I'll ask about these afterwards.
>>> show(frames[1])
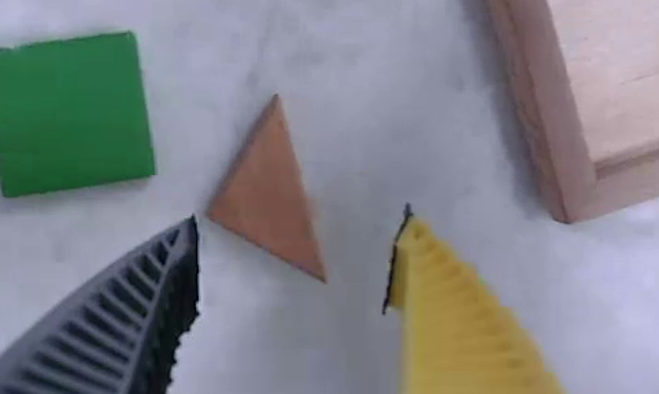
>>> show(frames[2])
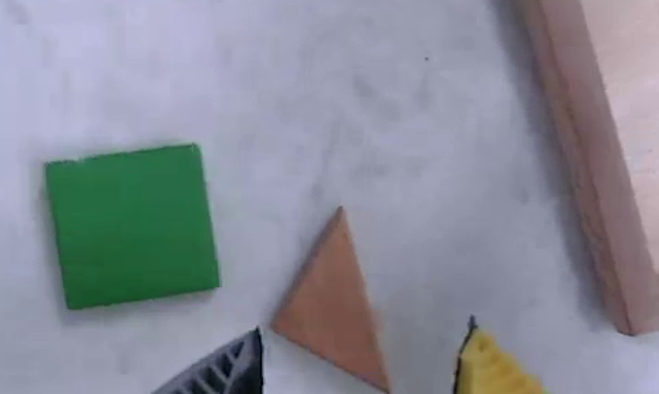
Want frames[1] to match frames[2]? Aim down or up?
up
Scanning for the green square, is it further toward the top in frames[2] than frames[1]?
no
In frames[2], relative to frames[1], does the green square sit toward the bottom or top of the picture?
bottom
